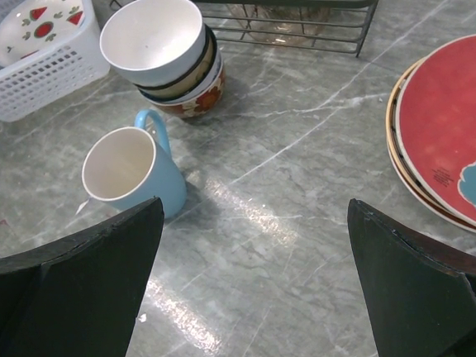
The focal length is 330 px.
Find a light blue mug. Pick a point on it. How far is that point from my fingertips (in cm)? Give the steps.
Where the fingertips would meet: pixel (253, 207), depth ~ 14.9 cm
Light blue mug: pixel (129, 168), depth ~ 37.7 cm
Forward = object depth - fingertip depth = 37.7 - 14.9 = 22.8 cm
Right of the fingertips ~ -15.2 cm
Down from the fingertips ~ -1.6 cm
Distance = sqrt(forward**2 + right**2 + down**2) = sqrt(22.8**2 + (-15.2)**2 + (-1.6)**2) = 27.4 cm
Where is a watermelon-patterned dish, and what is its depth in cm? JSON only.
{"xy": [49, 16], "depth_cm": 61.4}
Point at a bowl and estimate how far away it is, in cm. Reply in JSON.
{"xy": [153, 40], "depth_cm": 38.8}
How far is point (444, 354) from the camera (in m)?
0.072
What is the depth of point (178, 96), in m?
0.382
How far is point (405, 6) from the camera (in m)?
0.476
